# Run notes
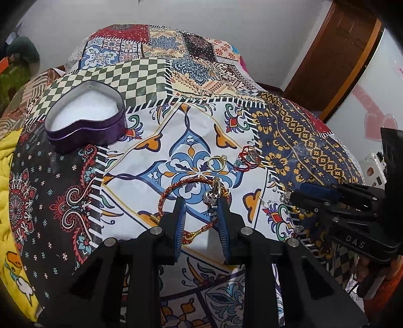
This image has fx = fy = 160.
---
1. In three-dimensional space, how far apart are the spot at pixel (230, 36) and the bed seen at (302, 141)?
Around 1511mm.
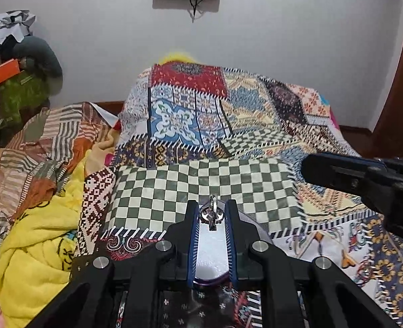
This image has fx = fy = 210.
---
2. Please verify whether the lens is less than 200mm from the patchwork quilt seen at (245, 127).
Nope.
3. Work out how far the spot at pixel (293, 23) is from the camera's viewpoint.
Around 1076mm.
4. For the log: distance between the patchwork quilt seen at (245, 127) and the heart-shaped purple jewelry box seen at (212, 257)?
Around 394mm.
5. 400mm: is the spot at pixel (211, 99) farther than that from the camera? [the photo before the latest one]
Nope.
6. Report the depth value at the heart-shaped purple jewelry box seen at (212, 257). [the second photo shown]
Around 189mm.
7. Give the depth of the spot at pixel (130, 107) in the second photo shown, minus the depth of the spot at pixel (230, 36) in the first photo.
-626mm.
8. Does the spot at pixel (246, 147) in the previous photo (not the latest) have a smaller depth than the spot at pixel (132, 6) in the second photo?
Yep.
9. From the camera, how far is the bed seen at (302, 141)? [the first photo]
Around 212mm.
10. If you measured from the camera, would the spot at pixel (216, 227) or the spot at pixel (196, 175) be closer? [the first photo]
The spot at pixel (216, 227).
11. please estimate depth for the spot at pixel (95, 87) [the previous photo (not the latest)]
Around 152mm.
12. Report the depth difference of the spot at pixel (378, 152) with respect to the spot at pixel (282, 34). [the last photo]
Around 421mm.
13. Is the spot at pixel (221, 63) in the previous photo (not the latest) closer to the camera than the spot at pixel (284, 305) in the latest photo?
Nope.
